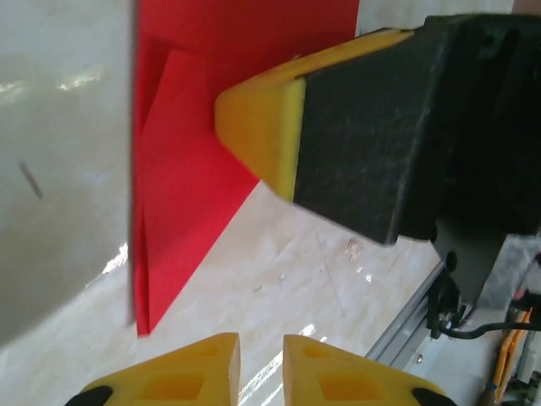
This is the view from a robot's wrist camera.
Looking at the gripper, is the red sheet at pixel (199, 45) off to its left or its right?
=> Left.
How far in front of the end effector tip, along its axis, is the red sheet at pixel (199, 45)?
=> 5.6 centimetres.
In the camera on the hand, the red sheet at pixel (199, 45) is how much up or down from the gripper center line?
=> 7.2 centimetres up.
